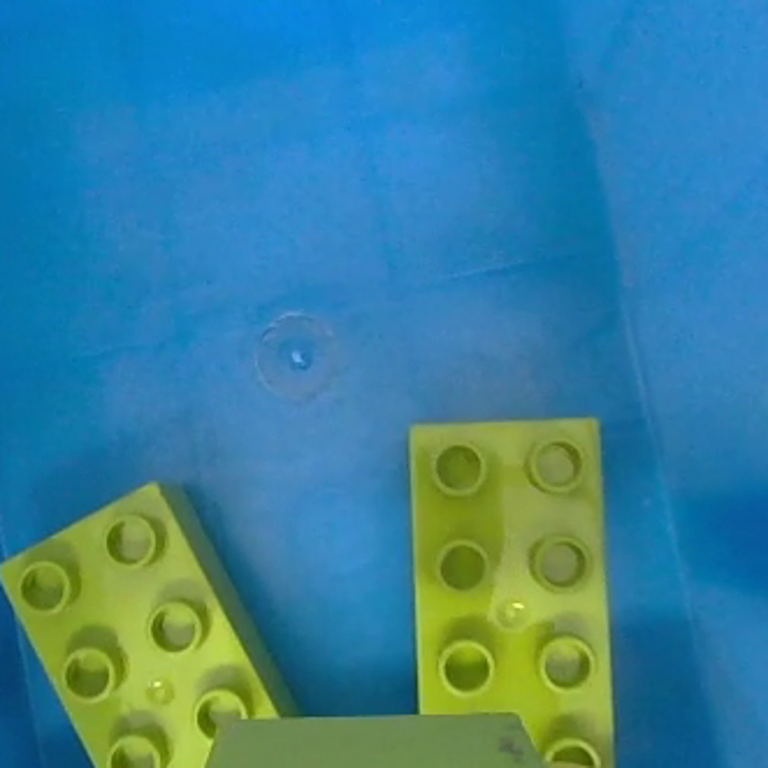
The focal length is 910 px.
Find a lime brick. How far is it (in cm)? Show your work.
Location: (506, 495)
Edges: (415, 599), (607, 592)
Span in pixels = √((607 - 415)² + (599 - 592)²) = 192 px
Real span ≈ 3.1 cm
Depth = focal length · real span / span in pixels = 910 · 3.1 / 192 = 14.7 cm
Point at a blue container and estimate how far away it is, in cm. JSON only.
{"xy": [22, 216], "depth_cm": 17.5}
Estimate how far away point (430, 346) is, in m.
0.171
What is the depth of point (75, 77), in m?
0.176
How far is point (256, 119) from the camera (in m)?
0.174
